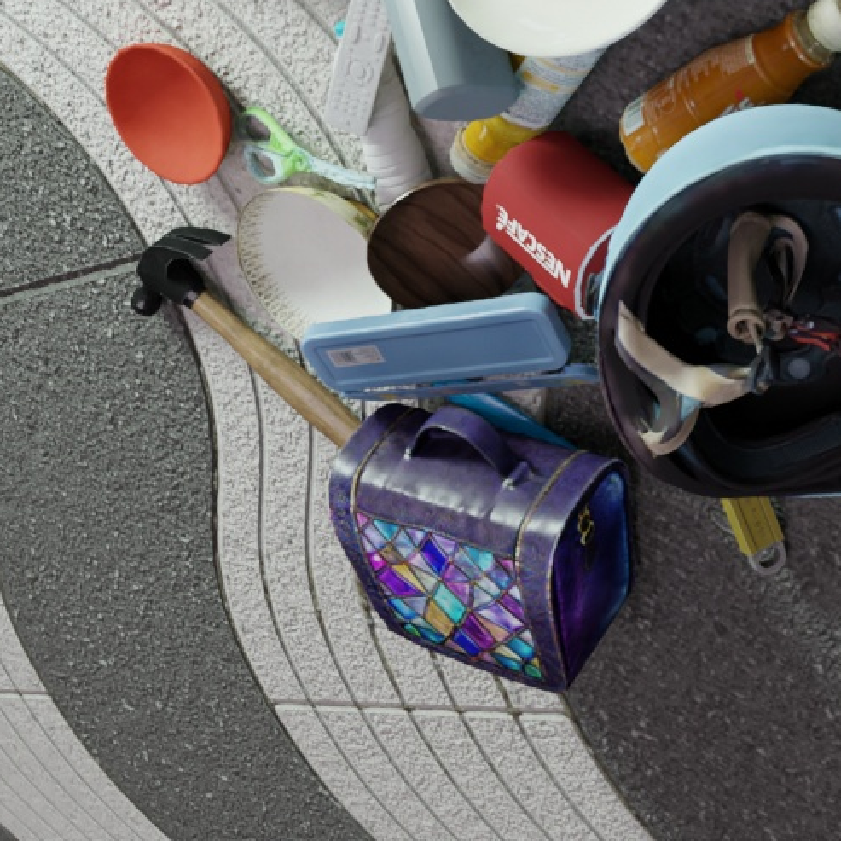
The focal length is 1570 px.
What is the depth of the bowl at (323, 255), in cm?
120.6
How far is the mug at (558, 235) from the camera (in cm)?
104.4
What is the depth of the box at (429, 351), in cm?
115.0
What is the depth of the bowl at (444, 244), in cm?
112.9
